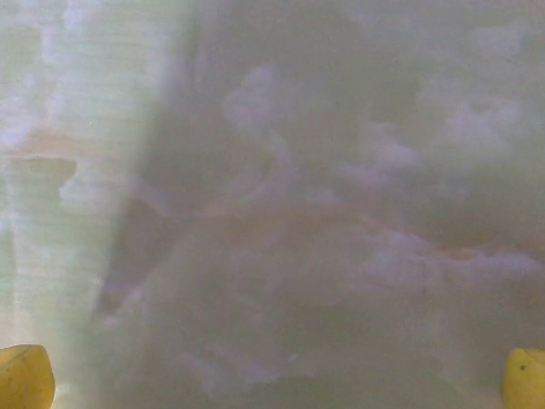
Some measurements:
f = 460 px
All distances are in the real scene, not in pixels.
Find the distance between the spot at pixel (116, 335) and the spot at pixel (464, 44). Tell me briefly. Answer: Just about 9.9 cm.
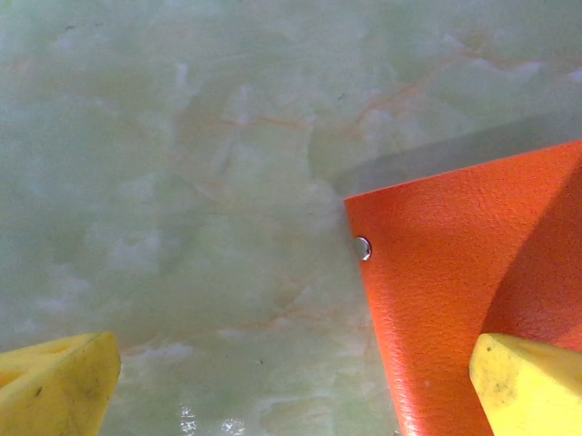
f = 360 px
Find the distance between the spot at pixel (549, 184) and the spot at pixel (77, 272). Tell me briefly. Answer: Just about 13.1 cm.
